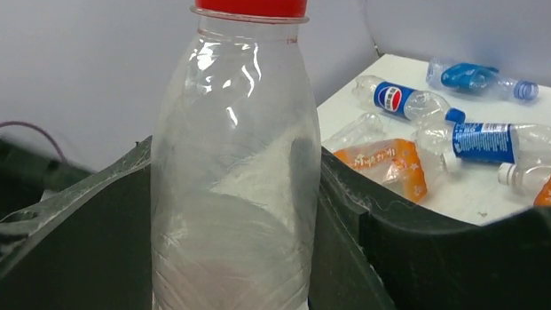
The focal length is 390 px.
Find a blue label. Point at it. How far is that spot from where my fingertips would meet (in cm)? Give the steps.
Where the fingertips would meet: pixel (230, 145), depth ≈ 14.9 cm
Blue label: pixel (483, 143), depth ≈ 55.3 cm
Ahead = object depth - fingertip depth = 55.3 - 14.9 = 40.4 cm
Right of the fingertips ≈ 35.7 cm
Down from the fingertips ≈ 4.7 cm
Distance = √(ahead² + right² + down²) = √(40.4² + 35.7² + 4.7²) = 54.1 cm
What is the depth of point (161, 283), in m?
0.113
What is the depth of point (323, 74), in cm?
95.9
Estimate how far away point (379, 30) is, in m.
0.946
